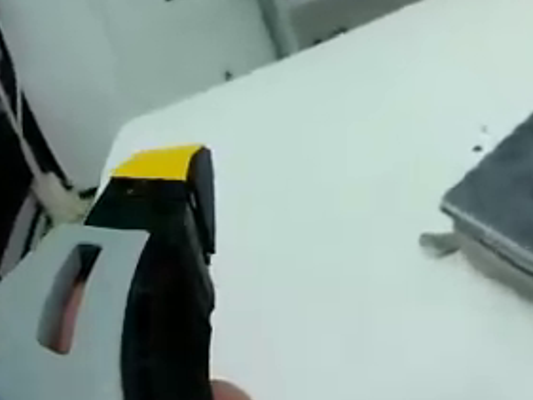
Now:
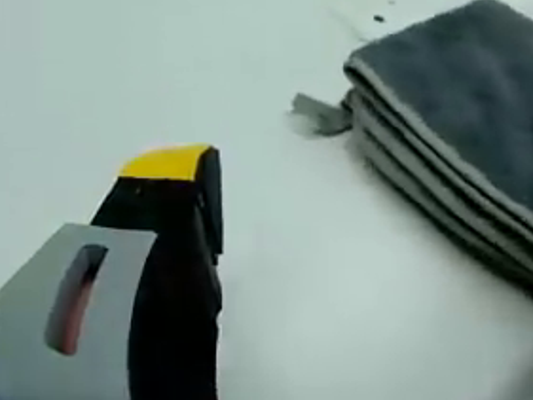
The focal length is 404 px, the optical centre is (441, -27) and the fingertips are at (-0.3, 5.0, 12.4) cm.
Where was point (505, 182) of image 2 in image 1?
out of view
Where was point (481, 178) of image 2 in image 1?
out of view
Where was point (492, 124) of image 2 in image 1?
out of view
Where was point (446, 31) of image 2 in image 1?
[510, 150]
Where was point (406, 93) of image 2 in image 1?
[482, 214]
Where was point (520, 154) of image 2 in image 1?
out of view
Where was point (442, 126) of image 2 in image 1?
[509, 229]
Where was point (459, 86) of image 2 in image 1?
[521, 191]
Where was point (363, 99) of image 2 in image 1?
[458, 226]
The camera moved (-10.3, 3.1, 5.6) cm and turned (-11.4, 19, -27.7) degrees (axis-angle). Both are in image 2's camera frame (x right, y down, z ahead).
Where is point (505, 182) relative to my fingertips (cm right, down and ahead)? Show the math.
Same point in image 1: out of view, so can't triangulate
Estimated depth: about 16.2 cm
Right of the camera: about 2.9 cm
Down from the camera: about 9.4 cm
From the fingertips = (right, down, depth) - fingertips = (2.9, 9.4, 16.2) - (-0.3, 5.0, 12.4) = (3.2, 4.4, 3.8) cm
Between the fingers? no
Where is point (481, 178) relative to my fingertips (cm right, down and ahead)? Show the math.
Same point in image 1: out of view, so can't triangulate
Estimated depth: about 16.3 cm
Right of the camera: about 1.8 cm
Down from the camera: about 9.1 cm
From the fingertips = (right, down, depth) - fingertips = (1.8, 9.1, 16.3) - (-0.3, 5.0, 12.4) = (2.1, 4.1, 3.9) cm
Between the fingers? no
